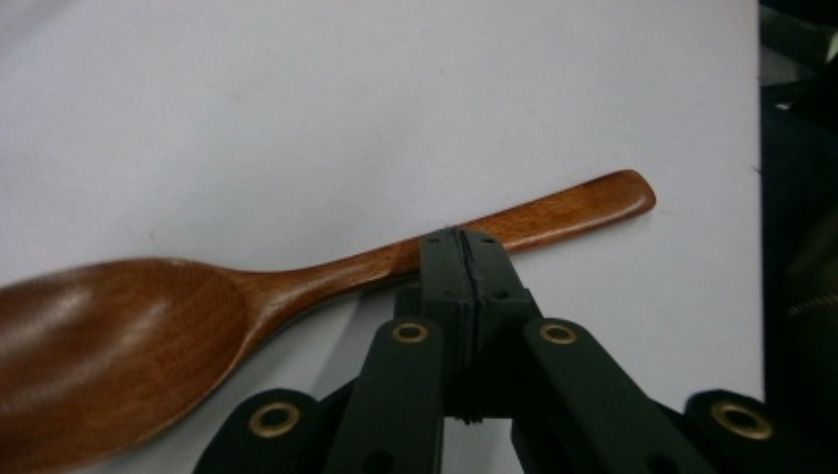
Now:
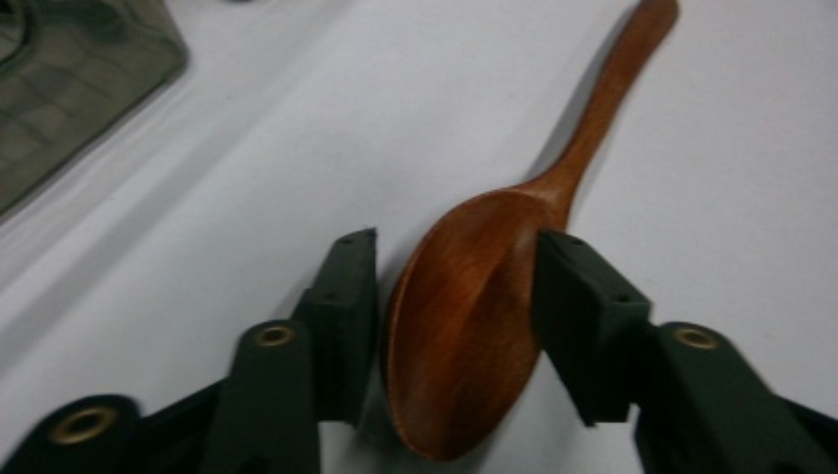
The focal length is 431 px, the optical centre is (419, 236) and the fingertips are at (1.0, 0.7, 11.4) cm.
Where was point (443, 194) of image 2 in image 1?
[143, 242]
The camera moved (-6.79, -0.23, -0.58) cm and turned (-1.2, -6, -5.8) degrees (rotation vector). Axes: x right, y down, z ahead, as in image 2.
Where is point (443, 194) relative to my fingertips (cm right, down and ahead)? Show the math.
Match in image 1: (143, 242)
Lens distortion: small
Corrected for the turn = (143, 242) rotated by (1.2, 6, 5.8) degrees = (204, 209)
Disparity in x = 204 - 443 = -239 px
Pixels from centre = 204 - 419 = -215 px
Depth = (focal length * move right - pixels from centre * move ahead) / disparity = (431 * (-6.79) - (-215) * (-0.58)) / (-239) = (-2926.49 - 124.7) / (-239) = -3051.19 / (-239) = 12.8 cm
Right of the camera = (x - centre x) * depth / focal length = (443 - 419) * 12.8 / 431 = 0.7 cm
Down from the camera = (y - centre y) * depth / focal length = (194 - 236) * 12.8 / 431 = -1.2 cm
From the fingertips = (right, down, depth) - fingertips = (0.7, -1.2, 12.8) - (1.0, 0.7, 11.4) = (-0.3, -1.9, 1.4) cm
Would closing now pinch that exact spot? no
